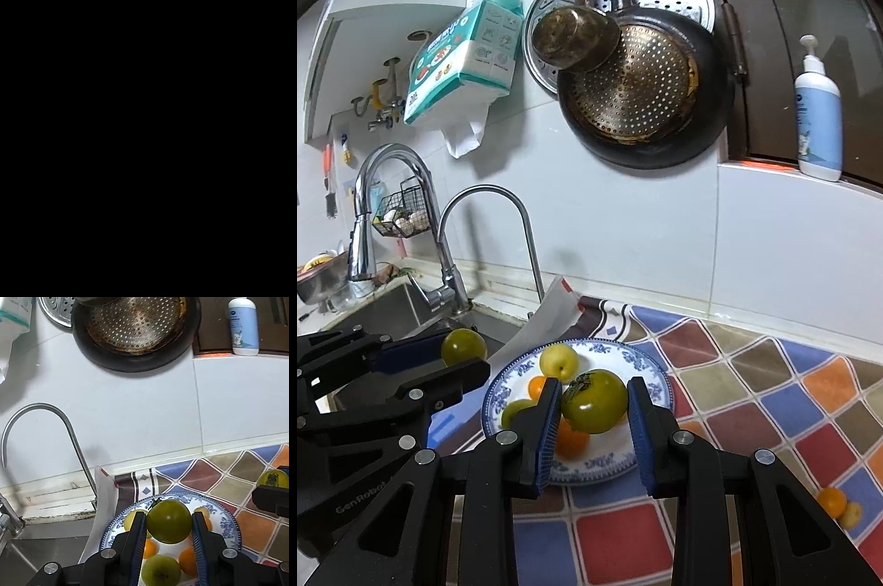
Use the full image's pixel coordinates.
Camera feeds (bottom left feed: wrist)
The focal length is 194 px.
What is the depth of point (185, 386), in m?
0.343
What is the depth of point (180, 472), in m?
0.398
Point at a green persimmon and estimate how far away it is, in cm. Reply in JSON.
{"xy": [168, 521], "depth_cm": 11.1}
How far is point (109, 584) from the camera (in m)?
0.065
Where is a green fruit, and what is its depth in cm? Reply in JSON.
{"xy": [160, 572], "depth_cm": 20.1}
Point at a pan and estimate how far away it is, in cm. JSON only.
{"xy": [136, 314], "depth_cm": 22.7}
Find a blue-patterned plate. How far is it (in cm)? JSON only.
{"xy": [229, 526], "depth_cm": 27.8}
